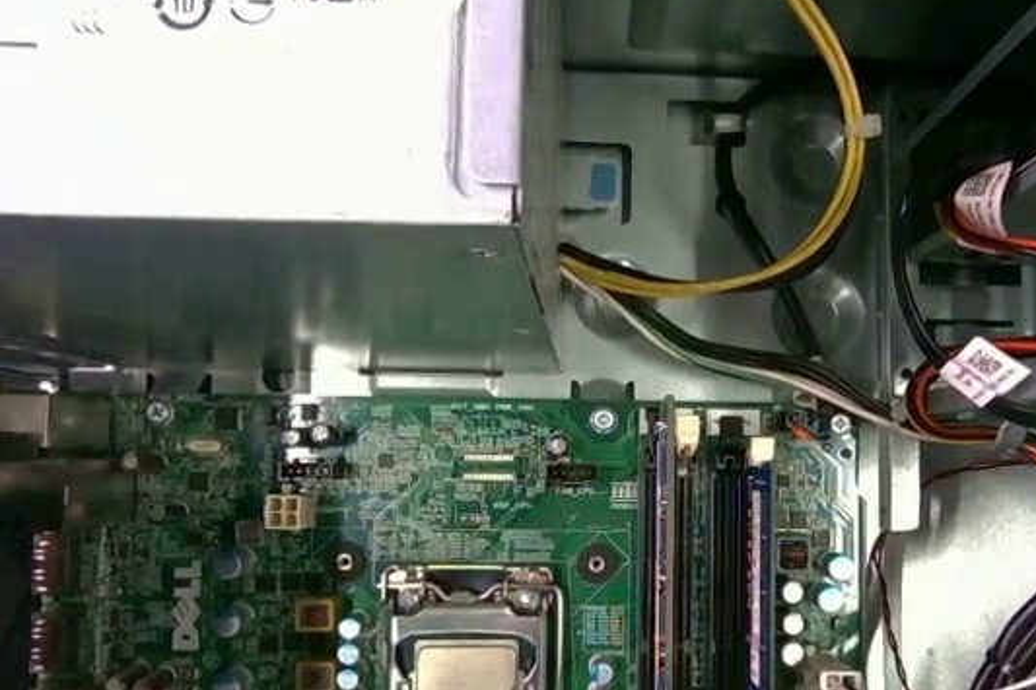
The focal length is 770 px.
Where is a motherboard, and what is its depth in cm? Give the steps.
Position in the image: (360, 611)
Opposite edges: (69, 645), (858, 645)
Apparent size = 858 − 69 = 789 px
Real size ≈ 23.6 cm
Distance = focal length × real size / apparent size = 770 × 23.6 / 789 = 23.0 cm
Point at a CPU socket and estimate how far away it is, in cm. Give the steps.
Position in the image: (473, 642)
Opposite edges: (391, 680), (549, 680)
Apparent size = 549 − 391 = 158 px
Real size ≈ 4.6 cm
Distance = focal length × real size / apparent size = 770 × 4.6 / 158 = 22.4 cm
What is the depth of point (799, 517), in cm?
23.5
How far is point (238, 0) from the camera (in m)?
0.093
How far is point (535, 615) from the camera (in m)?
0.228
